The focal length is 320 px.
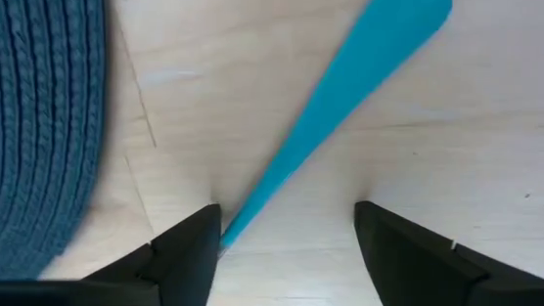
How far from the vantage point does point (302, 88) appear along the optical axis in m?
0.070

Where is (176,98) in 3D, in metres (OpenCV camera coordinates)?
(-0.020, -0.011, 0.066)

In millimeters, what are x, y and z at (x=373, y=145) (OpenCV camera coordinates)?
(25, -2, 79)

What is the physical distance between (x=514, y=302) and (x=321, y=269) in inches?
2.22

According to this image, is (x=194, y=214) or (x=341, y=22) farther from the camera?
(x=194, y=214)

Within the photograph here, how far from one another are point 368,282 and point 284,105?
0.226 ft

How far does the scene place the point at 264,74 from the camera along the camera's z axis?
0.222ft

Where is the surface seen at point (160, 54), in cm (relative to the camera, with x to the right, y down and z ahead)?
(-2.3, -2.0, 6.4)

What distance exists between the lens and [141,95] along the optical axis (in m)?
0.066

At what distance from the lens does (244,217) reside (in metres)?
0.085

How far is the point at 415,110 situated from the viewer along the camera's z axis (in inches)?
2.95

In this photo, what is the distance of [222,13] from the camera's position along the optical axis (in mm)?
62

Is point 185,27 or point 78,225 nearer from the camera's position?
point 185,27

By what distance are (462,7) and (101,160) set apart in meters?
0.084

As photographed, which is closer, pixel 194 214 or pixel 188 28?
pixel 188 28

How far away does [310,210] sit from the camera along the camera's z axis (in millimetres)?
88

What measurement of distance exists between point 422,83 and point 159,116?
5.8cm

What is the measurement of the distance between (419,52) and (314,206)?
0.045 meters

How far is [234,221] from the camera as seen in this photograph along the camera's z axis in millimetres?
85

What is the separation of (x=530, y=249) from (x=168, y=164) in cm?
11.1

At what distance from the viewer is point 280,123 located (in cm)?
7.3
